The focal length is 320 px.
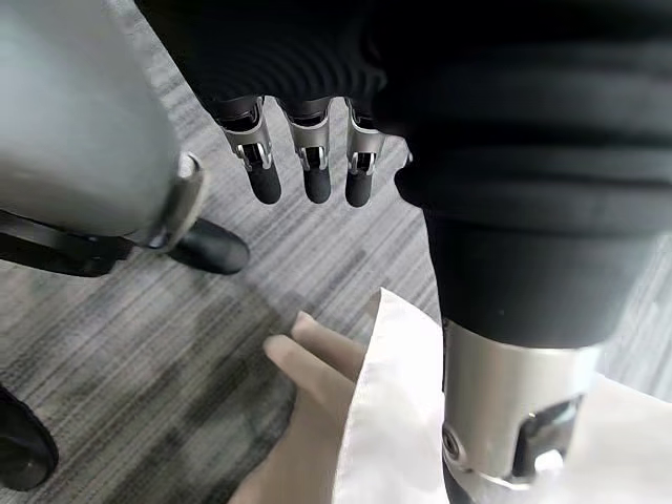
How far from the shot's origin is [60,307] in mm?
437

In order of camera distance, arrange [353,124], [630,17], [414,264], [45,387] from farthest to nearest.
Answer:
[414,264] > [45,387] > [353,124] > [630,17]

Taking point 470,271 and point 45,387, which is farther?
point 45,387

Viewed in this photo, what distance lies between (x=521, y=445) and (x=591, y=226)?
0.047 m

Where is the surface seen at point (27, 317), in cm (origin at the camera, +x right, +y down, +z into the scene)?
(-42.5, 7.4, 42.3)

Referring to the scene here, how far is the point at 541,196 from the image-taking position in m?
0.052

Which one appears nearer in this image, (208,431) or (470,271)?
(470,271)

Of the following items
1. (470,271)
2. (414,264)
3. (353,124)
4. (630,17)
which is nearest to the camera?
(630,17)

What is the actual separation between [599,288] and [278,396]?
21.08 inches

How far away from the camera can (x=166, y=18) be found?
6.5cm

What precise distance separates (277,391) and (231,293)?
0.177m

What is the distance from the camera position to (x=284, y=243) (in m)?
0.550

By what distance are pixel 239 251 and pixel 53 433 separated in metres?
0.340

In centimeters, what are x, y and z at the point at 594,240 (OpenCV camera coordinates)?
(4.1, -0.4, 5.3)

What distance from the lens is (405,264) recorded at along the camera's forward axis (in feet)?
2.024

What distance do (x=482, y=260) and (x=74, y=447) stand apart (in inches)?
23.20

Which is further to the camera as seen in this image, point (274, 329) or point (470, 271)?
point (274, 329)

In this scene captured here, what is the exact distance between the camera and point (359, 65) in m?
0.064

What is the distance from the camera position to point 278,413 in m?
0.519

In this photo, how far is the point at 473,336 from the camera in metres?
0.067

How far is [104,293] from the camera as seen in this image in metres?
0.458

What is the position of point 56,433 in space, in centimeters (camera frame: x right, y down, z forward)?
(-38.4, 22.7, 41.9)

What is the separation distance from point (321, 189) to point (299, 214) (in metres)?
0.386
